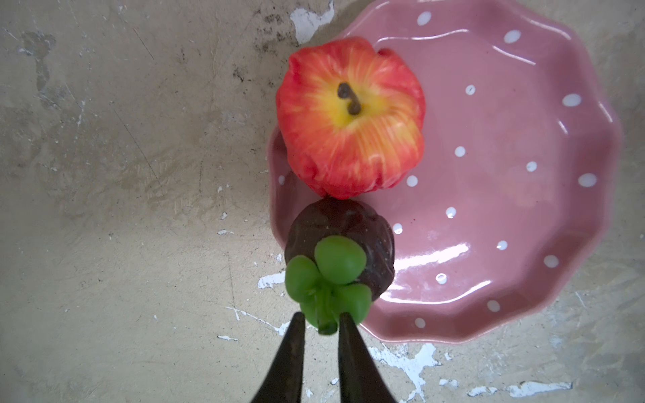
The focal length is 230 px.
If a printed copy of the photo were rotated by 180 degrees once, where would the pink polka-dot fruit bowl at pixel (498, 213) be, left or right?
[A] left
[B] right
A
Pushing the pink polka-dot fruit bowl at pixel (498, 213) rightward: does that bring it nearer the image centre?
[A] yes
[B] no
B
